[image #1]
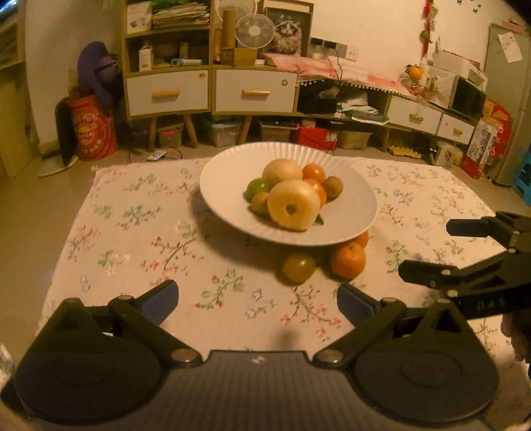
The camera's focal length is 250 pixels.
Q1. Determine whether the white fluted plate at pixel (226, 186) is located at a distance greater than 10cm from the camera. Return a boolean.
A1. True

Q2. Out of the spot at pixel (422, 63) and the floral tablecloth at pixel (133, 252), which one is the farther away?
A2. The spot at pixel (422, 63).

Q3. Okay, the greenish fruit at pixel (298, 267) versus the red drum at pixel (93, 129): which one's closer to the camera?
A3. The greenish fruit.

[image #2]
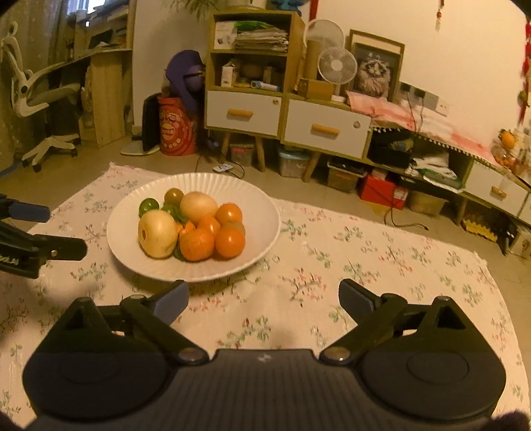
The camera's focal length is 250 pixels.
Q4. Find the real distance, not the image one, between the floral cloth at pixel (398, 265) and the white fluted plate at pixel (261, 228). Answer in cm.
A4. Approx. 19.7cm.

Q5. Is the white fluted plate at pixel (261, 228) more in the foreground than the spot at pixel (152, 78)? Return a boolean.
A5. True

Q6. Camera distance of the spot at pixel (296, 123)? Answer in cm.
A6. Approx. 102.2cm.

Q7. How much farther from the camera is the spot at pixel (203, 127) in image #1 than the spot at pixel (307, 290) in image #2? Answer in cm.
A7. 88.4cm.

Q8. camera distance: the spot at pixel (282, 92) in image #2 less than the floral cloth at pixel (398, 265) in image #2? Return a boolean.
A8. False

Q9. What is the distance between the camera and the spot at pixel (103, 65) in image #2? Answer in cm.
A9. Approx. 115.2cm.

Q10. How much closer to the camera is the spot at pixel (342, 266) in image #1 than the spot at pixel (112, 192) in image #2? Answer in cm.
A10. 15.7cm.

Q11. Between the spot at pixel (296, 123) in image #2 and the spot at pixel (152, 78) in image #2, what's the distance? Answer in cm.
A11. Approx. 111.0cm.

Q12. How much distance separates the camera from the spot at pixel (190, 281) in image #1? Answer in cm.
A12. Approx. 21.8cm.

